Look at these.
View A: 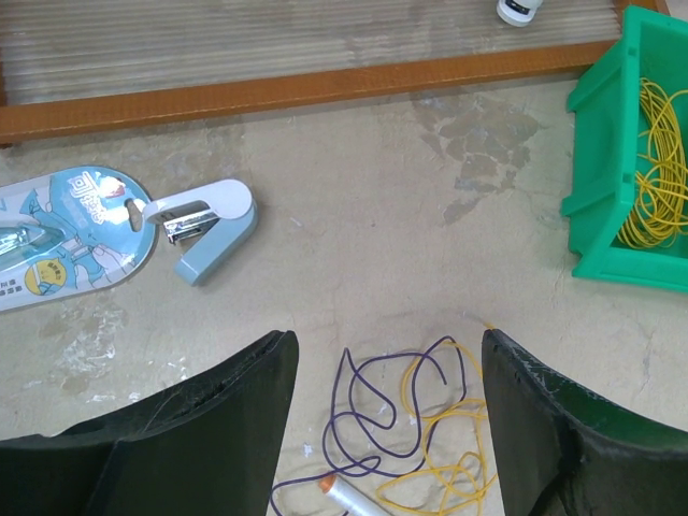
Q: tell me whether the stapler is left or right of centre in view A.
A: Left.
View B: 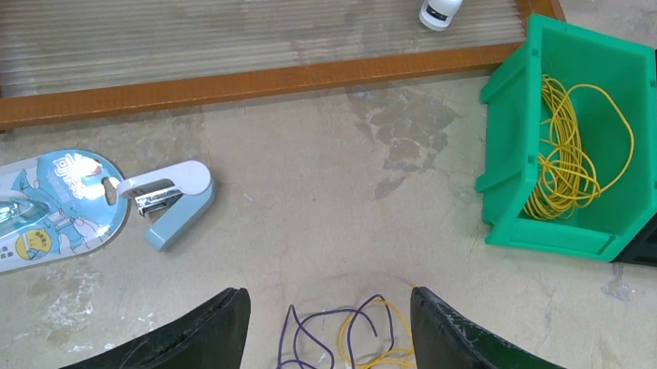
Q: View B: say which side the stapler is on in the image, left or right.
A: Left.
